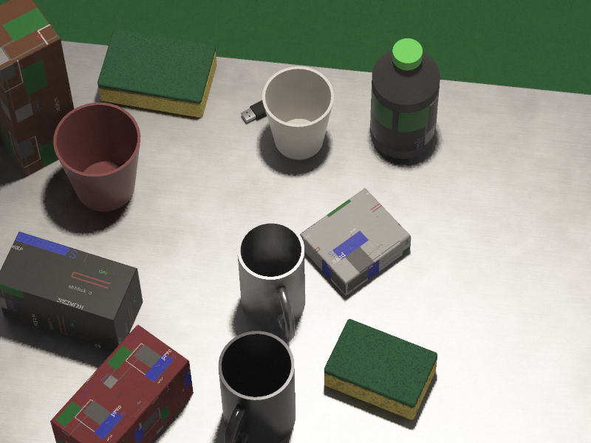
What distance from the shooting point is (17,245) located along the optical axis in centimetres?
208.9

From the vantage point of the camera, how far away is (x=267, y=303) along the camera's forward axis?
6.804 ft

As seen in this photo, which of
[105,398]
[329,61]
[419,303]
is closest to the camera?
[105,398]

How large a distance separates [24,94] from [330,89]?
31.5cm

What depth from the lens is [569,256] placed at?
2.159m

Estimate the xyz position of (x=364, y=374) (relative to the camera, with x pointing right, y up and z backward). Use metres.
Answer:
(0.068, -0.150, -2.057)

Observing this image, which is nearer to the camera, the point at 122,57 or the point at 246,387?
the point at 246,387

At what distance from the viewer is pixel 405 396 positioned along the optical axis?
2.045m

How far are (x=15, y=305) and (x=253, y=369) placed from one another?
0.249m

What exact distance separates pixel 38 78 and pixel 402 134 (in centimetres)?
38.1

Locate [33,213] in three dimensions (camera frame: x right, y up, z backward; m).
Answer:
(-0.274, 0.009, -2.193)

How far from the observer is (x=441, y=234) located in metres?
2.174

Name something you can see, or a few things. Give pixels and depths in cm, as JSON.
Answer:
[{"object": "sponge", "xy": [380, 368], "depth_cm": 205.9}]

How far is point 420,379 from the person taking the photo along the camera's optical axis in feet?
6.737

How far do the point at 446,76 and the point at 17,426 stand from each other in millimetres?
1449

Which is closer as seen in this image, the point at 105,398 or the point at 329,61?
the point at 105,398

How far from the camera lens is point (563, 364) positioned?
209.9 cm

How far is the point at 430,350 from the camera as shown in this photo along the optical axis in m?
2.069
